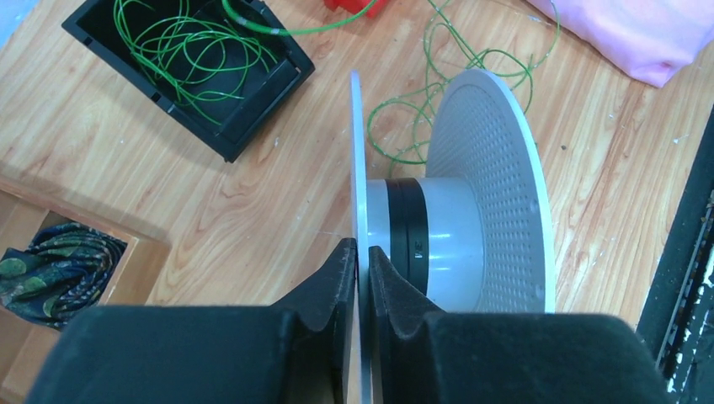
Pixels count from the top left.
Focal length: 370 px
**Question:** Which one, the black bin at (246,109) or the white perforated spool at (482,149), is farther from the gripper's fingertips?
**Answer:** The black bin.

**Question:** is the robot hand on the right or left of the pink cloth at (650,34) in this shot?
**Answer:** Left.

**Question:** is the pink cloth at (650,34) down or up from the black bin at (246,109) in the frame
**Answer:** Up.

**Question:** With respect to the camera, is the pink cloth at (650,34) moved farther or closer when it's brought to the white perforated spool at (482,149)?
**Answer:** Closer.

